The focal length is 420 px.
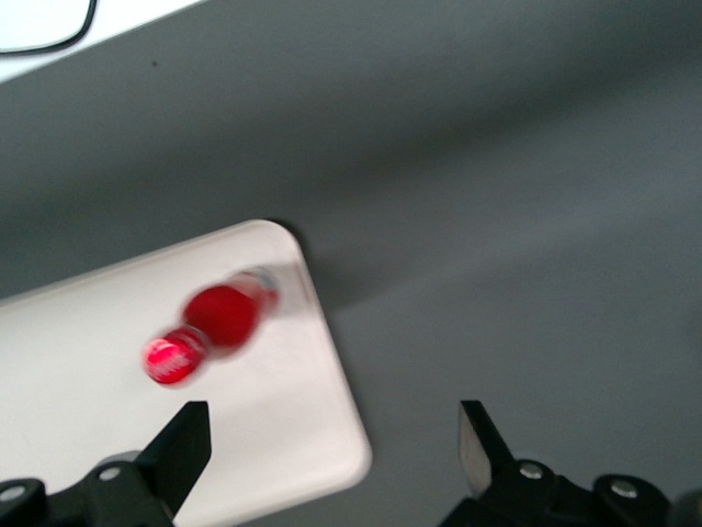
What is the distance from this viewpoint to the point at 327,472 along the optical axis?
39.5 cm

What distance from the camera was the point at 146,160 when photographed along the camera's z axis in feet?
1.205

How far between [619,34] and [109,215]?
0.477m

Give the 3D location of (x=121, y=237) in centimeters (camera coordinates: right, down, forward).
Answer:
(-20.8, -2.4, 37.3)

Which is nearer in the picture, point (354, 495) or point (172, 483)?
point (172, 483)

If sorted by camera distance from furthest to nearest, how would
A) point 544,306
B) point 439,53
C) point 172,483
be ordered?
point 544,306
point 439,53
point 172,483

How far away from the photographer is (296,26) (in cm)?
36.0

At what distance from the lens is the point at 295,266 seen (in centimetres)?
37.5

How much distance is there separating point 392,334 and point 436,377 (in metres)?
0.059

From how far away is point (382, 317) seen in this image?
1.271ft

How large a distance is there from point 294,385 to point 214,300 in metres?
0.168

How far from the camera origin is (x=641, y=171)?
0.382 meters

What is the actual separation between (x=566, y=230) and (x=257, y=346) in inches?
11.85

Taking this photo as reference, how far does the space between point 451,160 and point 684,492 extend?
1.321 feet

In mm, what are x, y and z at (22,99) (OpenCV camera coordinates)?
(-286, -141, 359)

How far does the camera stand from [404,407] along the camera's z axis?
39.8 centimetres

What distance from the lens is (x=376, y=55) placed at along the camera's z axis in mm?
365

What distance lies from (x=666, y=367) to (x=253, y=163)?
43.3 centimetres

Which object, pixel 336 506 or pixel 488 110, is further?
pixel 336 506

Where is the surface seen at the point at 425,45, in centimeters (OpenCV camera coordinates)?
(6.0, -19.0, 36.5)

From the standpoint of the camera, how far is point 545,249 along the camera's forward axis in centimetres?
38.6

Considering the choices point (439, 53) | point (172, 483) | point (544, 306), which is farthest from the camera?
point (544, 306)
